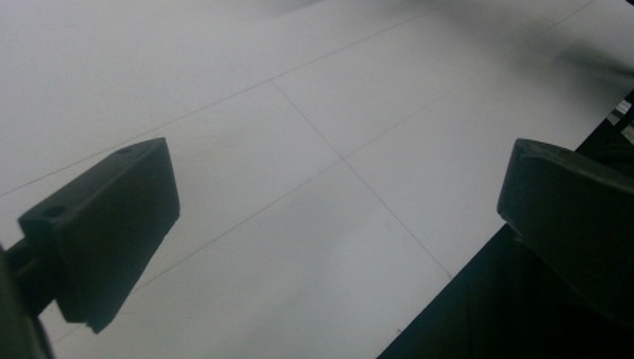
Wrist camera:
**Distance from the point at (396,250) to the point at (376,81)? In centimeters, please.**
The straight-line distance between the point at (376,81) and the point at (396,250) is 15.2 centimeters.

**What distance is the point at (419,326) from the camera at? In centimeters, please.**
The distance between the camera and the point at (419,326) comes out to 19.1 centimeters.

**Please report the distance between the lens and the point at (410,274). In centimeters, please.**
The point at (410,274) lies at roughly 20.5 centimeters from the camera.

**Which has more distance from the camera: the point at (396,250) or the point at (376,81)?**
Of the point at (376,81) and the point at (396,250), the more distant from the viewpoint is the point at (376,81).

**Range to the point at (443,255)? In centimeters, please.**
The distance between the camera and the point at (443,255) comes out to 21.5 centimeters.

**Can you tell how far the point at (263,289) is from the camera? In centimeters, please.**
The distance from the camera to the point at (263,289) is 18.6 centimeters.

